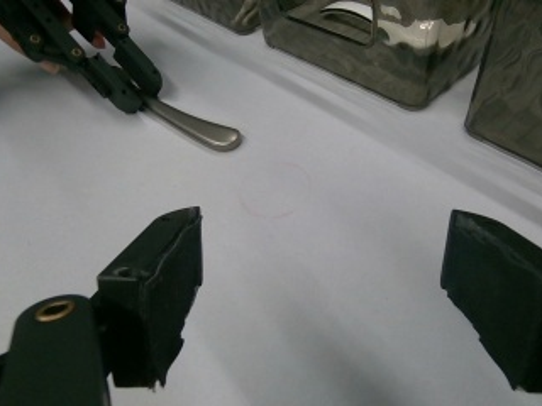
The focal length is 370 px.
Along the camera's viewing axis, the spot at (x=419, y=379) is 13.0 cm out.
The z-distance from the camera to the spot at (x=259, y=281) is 16.7 cm.
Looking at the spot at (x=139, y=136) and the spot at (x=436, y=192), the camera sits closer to the spot at (x=436, y=192).
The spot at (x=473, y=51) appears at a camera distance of 21.8 cm.
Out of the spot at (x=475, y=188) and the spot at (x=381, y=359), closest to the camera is the spot at (x=381, y=359).
